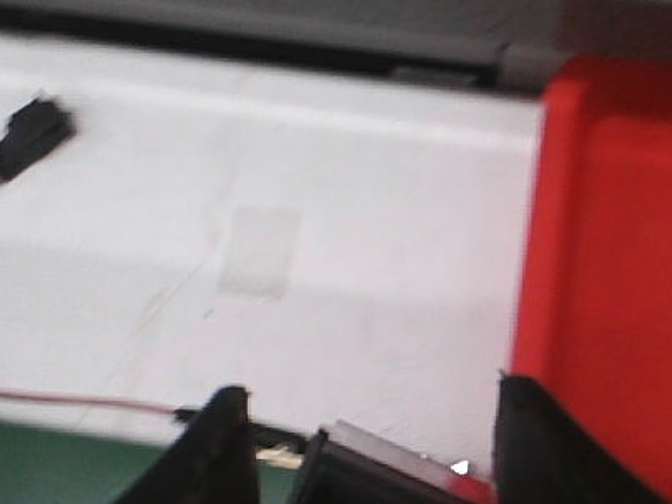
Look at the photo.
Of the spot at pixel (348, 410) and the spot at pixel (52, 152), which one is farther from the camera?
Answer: spot at pixel (52, 152)
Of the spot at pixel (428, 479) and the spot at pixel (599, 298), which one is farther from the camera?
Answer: spot at pixel (599, 298)
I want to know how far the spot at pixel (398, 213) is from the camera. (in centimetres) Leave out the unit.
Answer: 35.9
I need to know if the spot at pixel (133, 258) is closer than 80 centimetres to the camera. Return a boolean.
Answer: True
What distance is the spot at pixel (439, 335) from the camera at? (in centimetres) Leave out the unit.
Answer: 34.0
